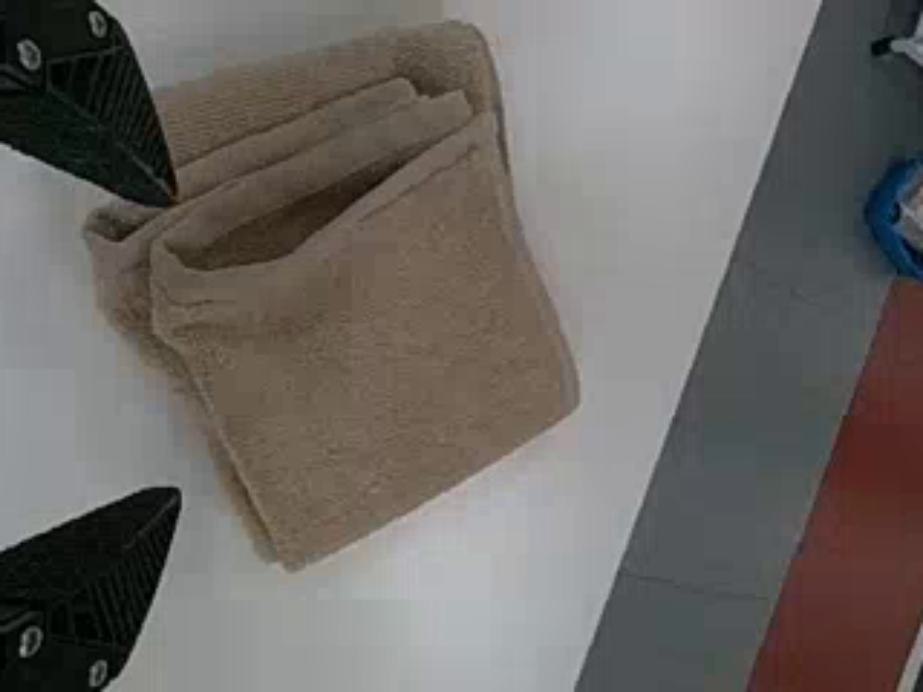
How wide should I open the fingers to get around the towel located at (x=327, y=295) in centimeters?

17.6

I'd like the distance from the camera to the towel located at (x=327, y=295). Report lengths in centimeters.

25.7

